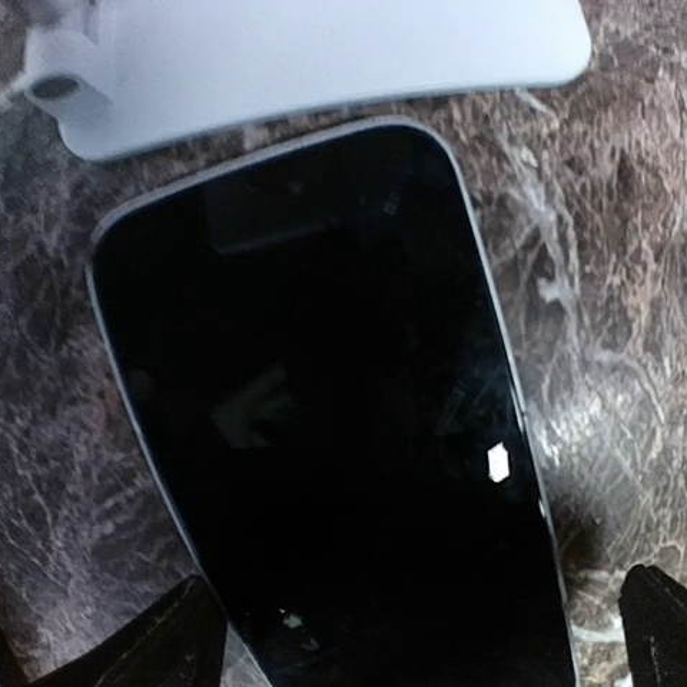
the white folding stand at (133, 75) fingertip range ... 0.122 m.
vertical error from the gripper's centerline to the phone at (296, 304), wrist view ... Up: 0.059 m.
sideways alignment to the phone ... Left: 0.023 m.
